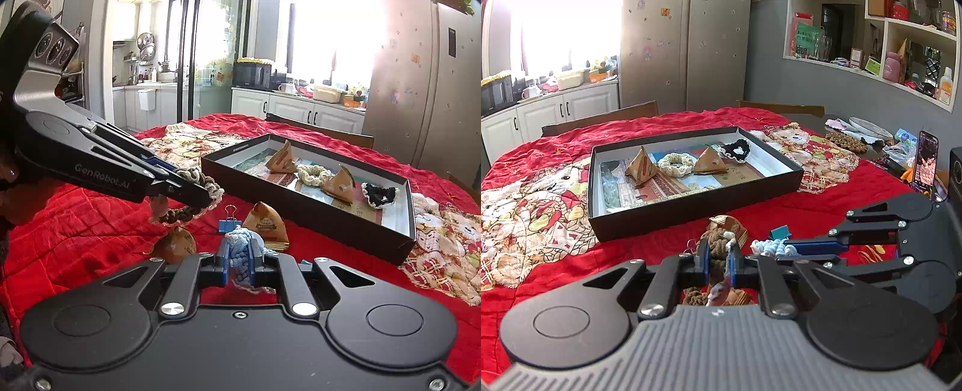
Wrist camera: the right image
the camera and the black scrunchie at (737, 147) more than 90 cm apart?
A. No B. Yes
A

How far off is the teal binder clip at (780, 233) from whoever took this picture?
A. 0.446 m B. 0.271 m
B

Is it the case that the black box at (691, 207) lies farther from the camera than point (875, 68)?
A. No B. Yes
A

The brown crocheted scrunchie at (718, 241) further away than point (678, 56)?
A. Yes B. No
B

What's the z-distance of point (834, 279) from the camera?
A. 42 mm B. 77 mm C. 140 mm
B

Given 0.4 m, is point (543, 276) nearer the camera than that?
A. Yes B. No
A

